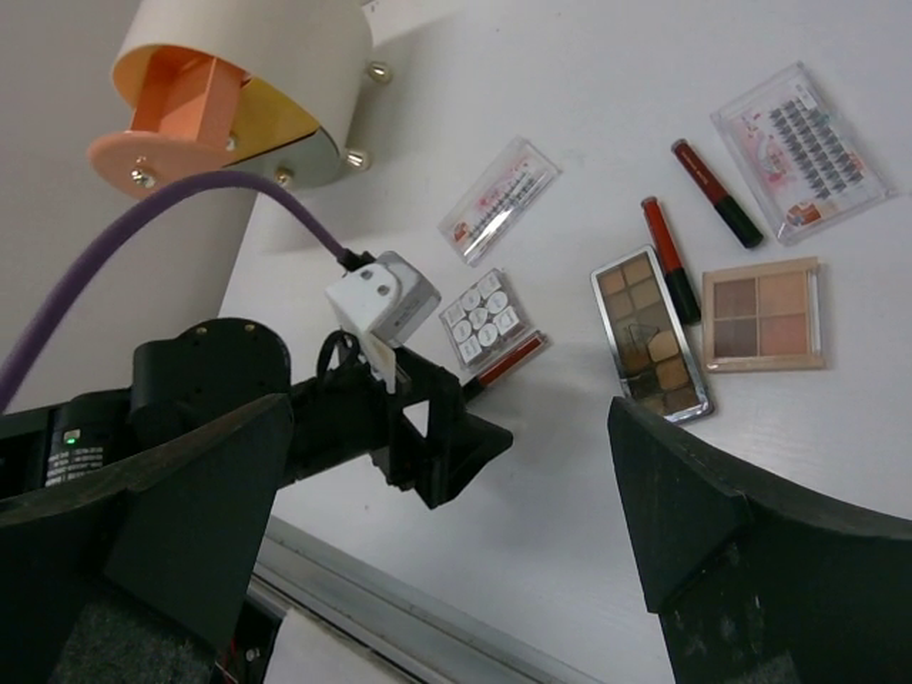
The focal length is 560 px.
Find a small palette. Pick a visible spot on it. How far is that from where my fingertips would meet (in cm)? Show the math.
Where the fingertips would meet: at (446, 410), depth ≈ 14.9 cm
Small palette: at (761, 317), depth ≈ 34.7 cm
Ahead = object depth - fingertip depth = 34.7 - 14.9 = 19.8 cm
Right of the fingertips ≈ 18.9 cm
Down from the fingertips ≈ -3.2 cm
Distance = √(ahead² + right² + down²) = √(19.8² + 18.9² + (-3.2)²) = 27.6 cm
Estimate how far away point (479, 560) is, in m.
0.428
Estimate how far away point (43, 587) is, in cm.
6.4
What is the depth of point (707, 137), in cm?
41.0
